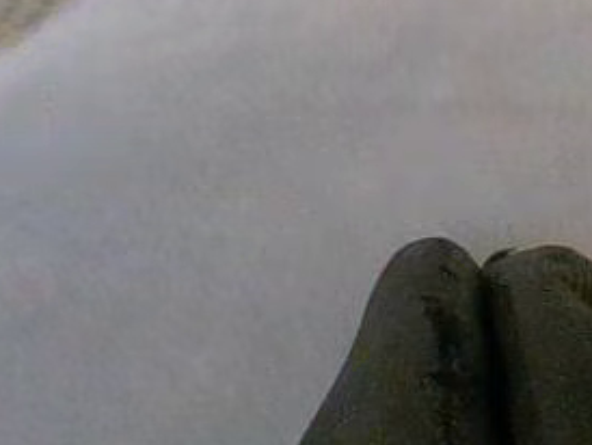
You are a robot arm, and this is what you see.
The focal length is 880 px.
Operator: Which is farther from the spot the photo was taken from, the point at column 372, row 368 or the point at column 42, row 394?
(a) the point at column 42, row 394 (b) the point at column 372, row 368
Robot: (a)
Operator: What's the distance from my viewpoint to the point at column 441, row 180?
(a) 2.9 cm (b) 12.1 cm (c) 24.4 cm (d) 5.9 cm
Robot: (b)
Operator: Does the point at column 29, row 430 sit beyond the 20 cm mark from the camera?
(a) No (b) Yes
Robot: (a)
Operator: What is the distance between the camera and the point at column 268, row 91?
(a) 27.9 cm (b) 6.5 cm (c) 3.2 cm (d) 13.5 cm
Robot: (d)
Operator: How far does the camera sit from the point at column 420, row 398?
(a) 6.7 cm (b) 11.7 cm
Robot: (a)
